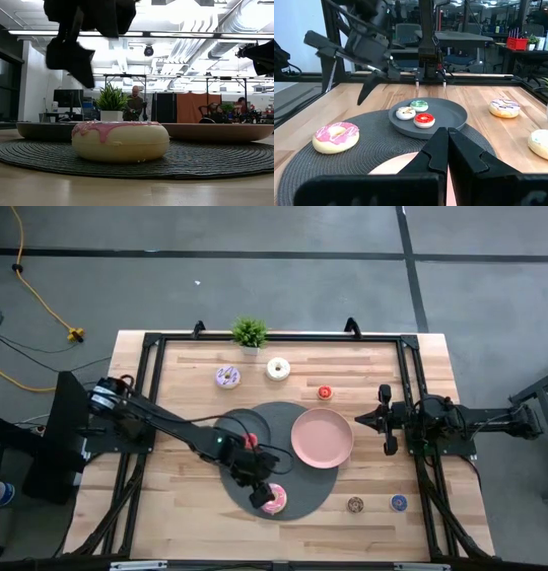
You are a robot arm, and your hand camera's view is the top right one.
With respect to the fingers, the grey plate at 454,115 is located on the right.
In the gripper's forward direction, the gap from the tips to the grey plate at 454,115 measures 0.35 meters.
